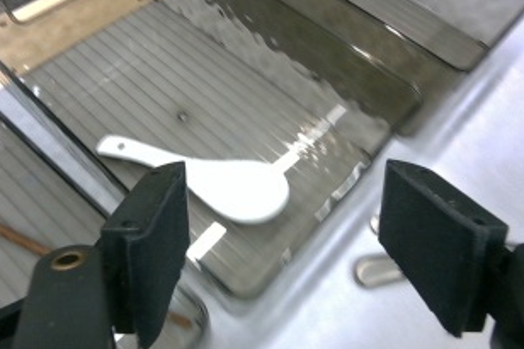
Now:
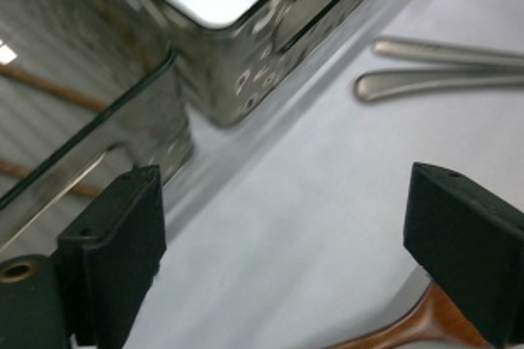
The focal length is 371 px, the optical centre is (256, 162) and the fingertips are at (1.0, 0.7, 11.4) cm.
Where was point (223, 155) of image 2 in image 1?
[235, 343]
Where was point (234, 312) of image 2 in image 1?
out of view
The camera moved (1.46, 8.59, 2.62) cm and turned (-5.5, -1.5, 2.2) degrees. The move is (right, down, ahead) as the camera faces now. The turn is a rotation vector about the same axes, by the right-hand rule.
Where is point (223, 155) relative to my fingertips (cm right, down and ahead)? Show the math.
In image 1: (235, 343)
Lens distortion: small
Without the rotation = (235, 343) rotated by (5.5, 1.5, -2.2) degrees = (251, 301)
Shift in y = 301 - 155 = 146 px
Pixels from centre = 301 - 162 = 139 px
Depth = (focal length * move down - pixels from centre * move ahead) / shift = (371 * 8.59 - 139 * 2.62) / 146 = (3186.89 - 364.18) / 146 = 2822.71 / 146 = 19.3 cm
Right of the camera = (x - centre x) * depth / focal length = (223 - 256) * 19.3 / 371 = -1.7 cm
Down from the camera = (y - centre y) * depth / focal length = (155 - 162) * 19.3 / 371 = -0.4 cm
From the fingertips = (right, down, depth) - fingertips = (-1.7, -0.4, 19.3) - (1.0, 0.7, 11.4) = (-2.7, -1.1, 7.9) cm
Would closing now pinch that exact spot? no
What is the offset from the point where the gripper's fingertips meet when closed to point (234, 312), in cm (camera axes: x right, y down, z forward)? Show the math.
In image 1: out of view, so can't triangulate
Depth ≈ 16.3 cm
Right of the camera = (x - centre x) * depth / focal length = (234 - 256) * 16.3 / 371 = -1.0 cm
Down from the camera = (y - centre y) * depth / focal length = (312 - 162) * 16.3 / 371 = 6.6 cm
From the fingertips = (right, down, depth) - fingertips = (-1.0, 6.6, 16.3) - (1.0, 0.7, 11.4) = (-2.0, 5.9, 4.9) cm
Would closing now pinch that exact spot? no
